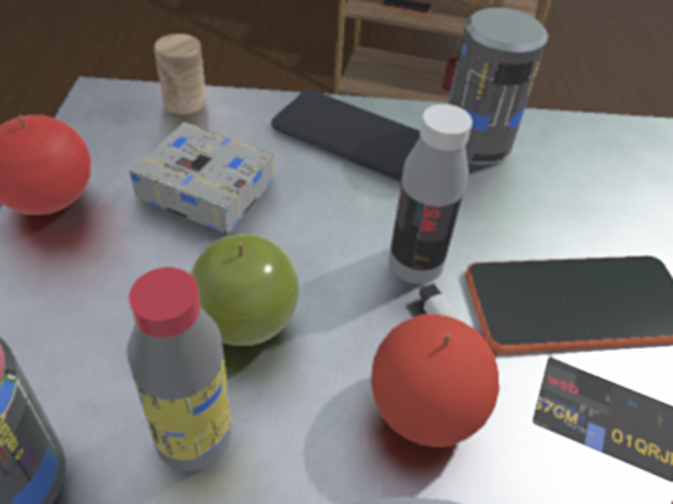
Along the viewing direction, how far away is the box at pixel (x=203, y=177)?
Approx. 49.1cm.
What is the depth value of the phone at pixel (x=580, y=303)?
Approx. 45.7cm.
Could you estimate how far the bottle at pixel (x=431, y=195) is from the camera?
Approx. 40.5cm.
From where this photo was taken, how far away is the surface at (x=546, y=388)?
Approx. 41.9cm.
In this picture, how far from the camera is the surface at (x=603, y=301)?
Approx. 45.9cm.
